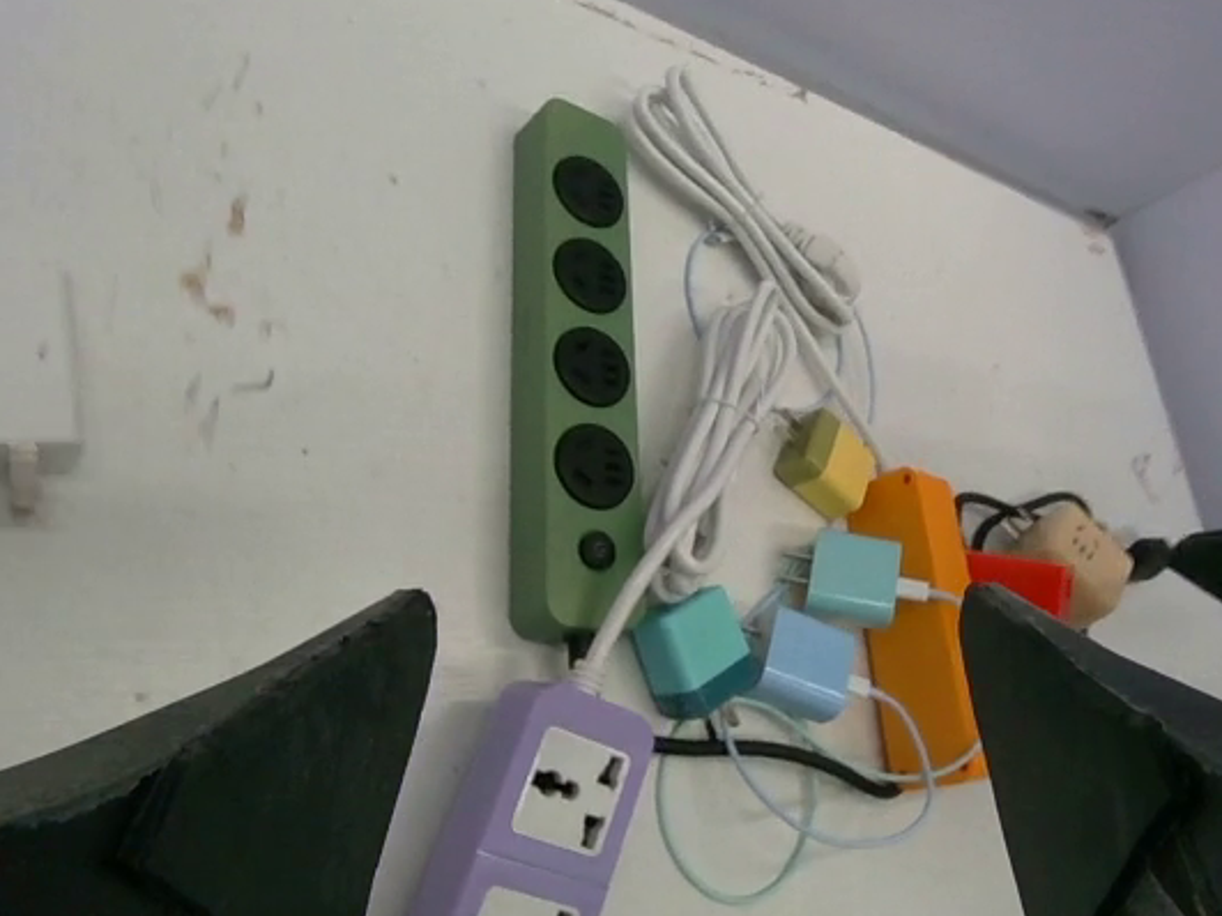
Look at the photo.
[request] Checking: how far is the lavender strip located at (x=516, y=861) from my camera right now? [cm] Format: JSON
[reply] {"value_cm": 27.5}
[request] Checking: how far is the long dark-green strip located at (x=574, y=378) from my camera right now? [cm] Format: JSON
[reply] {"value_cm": 36.8}
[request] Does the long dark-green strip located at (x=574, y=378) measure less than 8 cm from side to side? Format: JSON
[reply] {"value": true}
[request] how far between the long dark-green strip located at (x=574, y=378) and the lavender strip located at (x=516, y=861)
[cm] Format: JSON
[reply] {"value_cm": 18.2}
